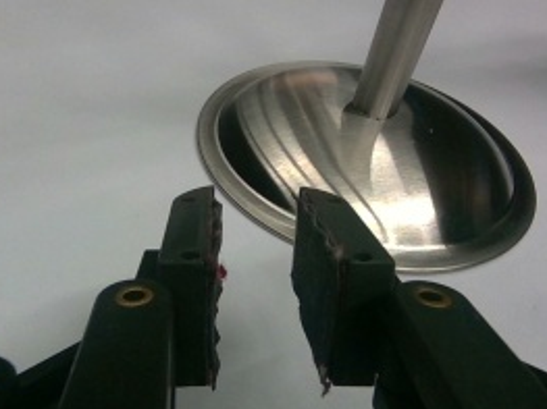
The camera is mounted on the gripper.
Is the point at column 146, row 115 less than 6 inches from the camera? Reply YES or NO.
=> NO
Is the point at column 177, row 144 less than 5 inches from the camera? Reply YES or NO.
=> NO
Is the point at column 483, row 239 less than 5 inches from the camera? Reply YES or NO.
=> NO
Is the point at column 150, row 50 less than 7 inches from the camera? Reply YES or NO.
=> NO
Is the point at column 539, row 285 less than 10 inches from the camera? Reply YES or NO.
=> YES
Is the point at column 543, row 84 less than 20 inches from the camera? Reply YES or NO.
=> YES
